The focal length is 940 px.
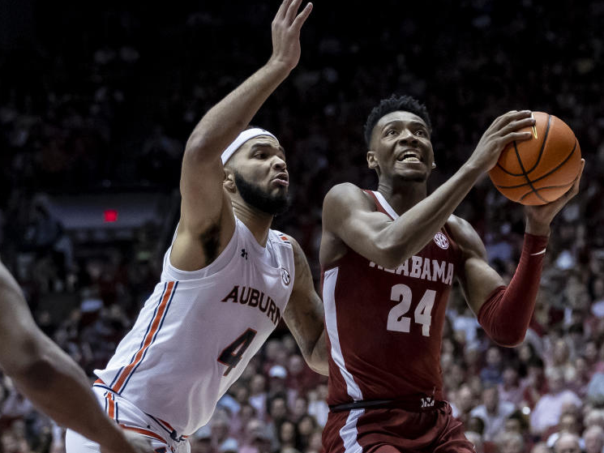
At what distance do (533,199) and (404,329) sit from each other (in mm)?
716

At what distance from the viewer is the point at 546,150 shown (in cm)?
347

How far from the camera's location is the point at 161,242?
596 inches

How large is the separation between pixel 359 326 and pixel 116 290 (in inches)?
400

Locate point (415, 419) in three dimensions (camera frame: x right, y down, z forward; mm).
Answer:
(436, 741, 3589)

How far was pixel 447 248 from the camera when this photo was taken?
3.91 metres

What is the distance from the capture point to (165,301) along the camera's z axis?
3.69m

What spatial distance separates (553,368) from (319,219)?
534cm

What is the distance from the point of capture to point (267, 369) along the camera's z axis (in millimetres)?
10215

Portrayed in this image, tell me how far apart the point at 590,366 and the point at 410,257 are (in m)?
5.12

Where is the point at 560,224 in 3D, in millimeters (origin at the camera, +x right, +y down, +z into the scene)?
(3037, -19, 10911)

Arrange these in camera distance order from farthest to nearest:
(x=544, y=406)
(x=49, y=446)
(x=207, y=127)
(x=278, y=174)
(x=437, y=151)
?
1. (x=437, y=151)
2. (x=49, y=446)
3. (x=544, y=406)
4. (x=278, y=174)
5. (x=207, y=127)

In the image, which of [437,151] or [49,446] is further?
[437,151]

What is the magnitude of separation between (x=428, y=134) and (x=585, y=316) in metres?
5.61

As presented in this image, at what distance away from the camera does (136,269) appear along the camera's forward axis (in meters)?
13.8

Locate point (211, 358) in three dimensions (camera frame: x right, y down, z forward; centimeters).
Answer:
(-35, 51, 366)

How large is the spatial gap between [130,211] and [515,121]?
41.6ft

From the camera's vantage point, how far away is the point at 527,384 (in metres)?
8.26

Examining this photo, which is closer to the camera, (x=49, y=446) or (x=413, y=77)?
(x=49, y=446)

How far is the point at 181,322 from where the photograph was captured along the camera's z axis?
3.64 m

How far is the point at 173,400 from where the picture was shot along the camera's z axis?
11.9ft

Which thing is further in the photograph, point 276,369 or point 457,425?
point 276,369

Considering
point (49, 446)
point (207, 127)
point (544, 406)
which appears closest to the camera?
point (207, 127)
